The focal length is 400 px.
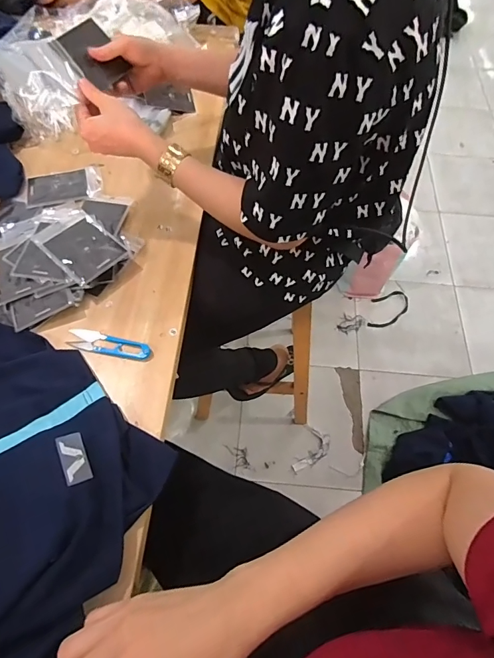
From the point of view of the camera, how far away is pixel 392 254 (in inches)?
55.51

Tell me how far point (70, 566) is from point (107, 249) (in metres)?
0.411

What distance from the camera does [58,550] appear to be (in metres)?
0.385

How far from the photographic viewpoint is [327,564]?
29.0 cm

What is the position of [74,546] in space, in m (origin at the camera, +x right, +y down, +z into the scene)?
(-0.169, 0.214, 0.394)

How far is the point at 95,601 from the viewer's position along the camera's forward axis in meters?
0.392

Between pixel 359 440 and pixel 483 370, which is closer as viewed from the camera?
pixel 359 440

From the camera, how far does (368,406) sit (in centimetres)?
134.0

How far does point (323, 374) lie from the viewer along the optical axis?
1.386 metres

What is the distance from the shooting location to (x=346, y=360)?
1.417 metres

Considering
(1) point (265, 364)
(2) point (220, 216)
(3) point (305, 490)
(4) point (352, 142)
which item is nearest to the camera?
(4) point (352, 142)

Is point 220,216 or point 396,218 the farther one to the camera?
point 396,218

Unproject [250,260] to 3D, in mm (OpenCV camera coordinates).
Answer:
(6, -106, 616)

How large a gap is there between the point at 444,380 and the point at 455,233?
0.767 metres

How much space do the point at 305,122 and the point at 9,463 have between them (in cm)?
44.3

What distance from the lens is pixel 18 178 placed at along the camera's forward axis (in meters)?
0.691

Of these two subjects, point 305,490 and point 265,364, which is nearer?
point 265,364

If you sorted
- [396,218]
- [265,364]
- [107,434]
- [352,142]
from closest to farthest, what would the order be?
[352,142]
[107,434]
[396,218]
[265,364]

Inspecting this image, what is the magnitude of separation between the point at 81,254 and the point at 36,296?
87mm

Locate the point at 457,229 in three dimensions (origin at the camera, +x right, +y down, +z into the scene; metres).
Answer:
(0.924, -0.438, 1.748)

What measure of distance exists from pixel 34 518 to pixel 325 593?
0.283 metres

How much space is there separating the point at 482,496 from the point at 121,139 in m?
0.555

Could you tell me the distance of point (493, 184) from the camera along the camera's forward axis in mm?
1835
